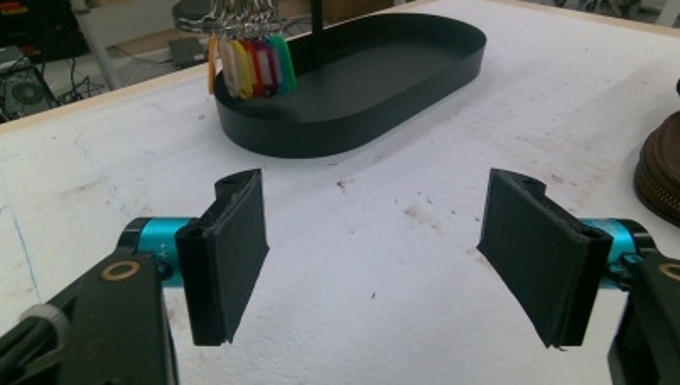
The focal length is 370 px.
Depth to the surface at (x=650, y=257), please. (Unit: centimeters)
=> 6.8 cm.
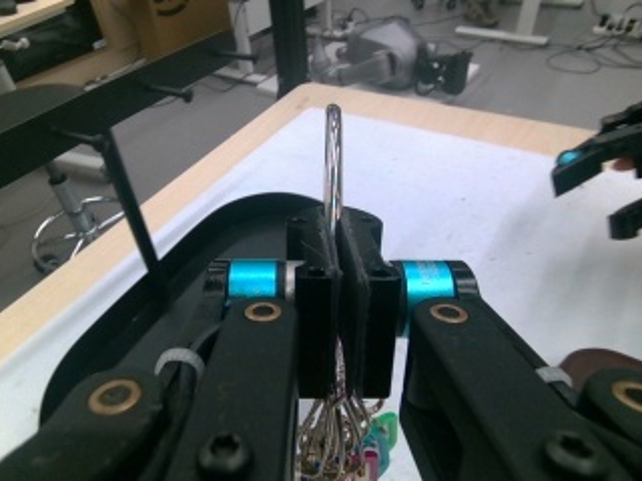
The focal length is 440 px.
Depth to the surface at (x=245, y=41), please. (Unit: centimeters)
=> 211.2 cm.
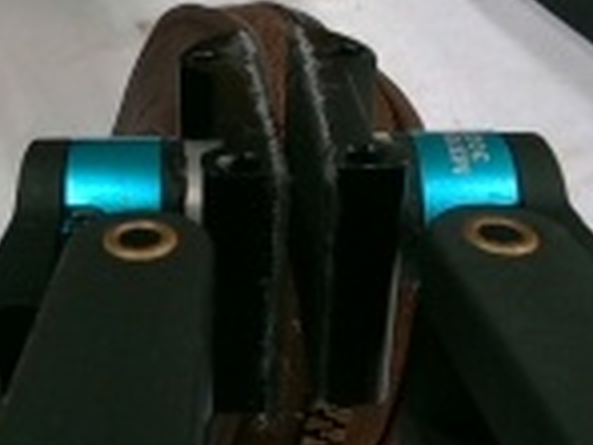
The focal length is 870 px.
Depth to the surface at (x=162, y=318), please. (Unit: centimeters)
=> 6.6 cm.
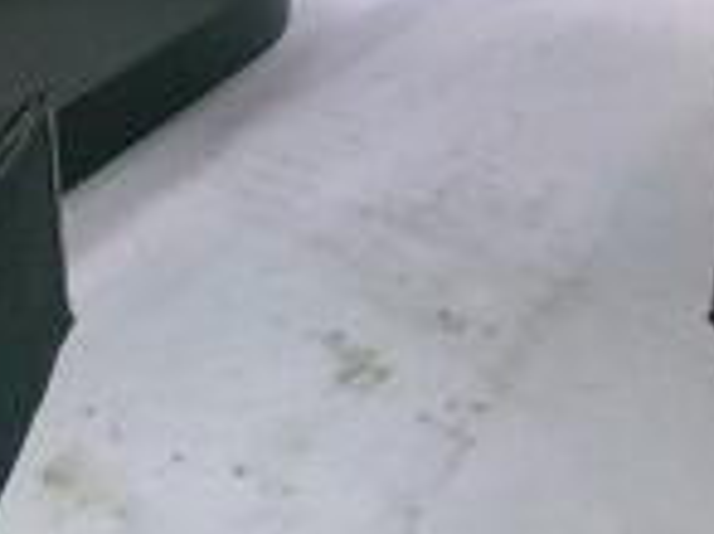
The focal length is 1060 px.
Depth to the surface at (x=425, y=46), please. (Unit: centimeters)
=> 40.4 cm.
